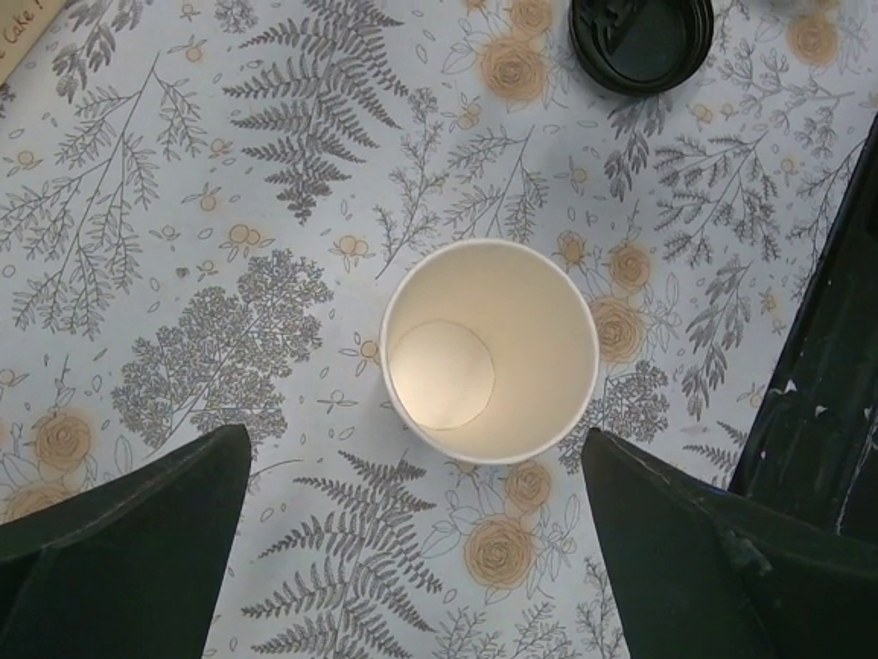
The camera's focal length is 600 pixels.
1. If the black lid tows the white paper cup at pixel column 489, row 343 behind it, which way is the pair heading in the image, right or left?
right
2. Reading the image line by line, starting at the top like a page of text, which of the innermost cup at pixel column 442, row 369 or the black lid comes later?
the innermost cup
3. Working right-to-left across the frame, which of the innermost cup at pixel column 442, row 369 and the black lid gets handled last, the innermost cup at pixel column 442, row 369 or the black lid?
the innermost cup
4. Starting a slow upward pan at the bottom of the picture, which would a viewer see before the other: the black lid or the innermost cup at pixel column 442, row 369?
the innermost cup
